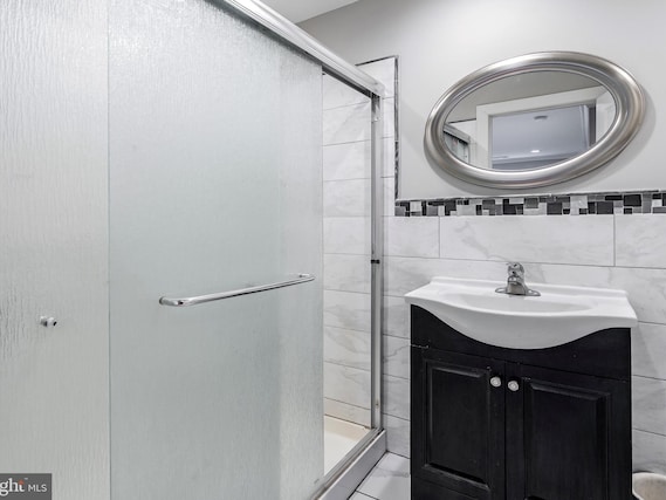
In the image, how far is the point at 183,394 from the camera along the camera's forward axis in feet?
3.66

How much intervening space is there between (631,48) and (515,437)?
1.42 m

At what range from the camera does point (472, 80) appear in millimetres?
1736

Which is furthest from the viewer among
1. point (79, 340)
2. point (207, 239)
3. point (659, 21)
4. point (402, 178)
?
point (402, 178)

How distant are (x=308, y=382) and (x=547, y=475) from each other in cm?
85

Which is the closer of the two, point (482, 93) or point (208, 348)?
point (208, 348)

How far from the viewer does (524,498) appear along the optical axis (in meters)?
1.35

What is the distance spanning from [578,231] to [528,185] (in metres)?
0.25

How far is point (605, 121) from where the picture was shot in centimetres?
150

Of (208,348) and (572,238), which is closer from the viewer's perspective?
(208,348)

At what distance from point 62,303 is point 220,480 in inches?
26.6

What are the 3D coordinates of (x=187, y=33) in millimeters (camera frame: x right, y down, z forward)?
(-378, -565, 1107)

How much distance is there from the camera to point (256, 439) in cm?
134

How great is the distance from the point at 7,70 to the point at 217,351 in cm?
80

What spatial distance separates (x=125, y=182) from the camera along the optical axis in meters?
0.98

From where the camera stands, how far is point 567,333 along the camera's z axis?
1.24 meters

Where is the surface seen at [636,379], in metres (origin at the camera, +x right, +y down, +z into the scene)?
(1.09, 0.47, 1.48)

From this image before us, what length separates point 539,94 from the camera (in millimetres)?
1632

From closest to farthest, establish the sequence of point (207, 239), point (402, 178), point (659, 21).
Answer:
1. point (207, 239)
2. point (659, 21)
3. point (402, 178)

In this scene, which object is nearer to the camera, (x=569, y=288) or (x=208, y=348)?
(x=208, y=348)

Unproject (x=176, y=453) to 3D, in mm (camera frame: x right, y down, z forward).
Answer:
(-404, 525, 1097)

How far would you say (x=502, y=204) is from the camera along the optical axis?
5.62ft

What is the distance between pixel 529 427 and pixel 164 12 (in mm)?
1605
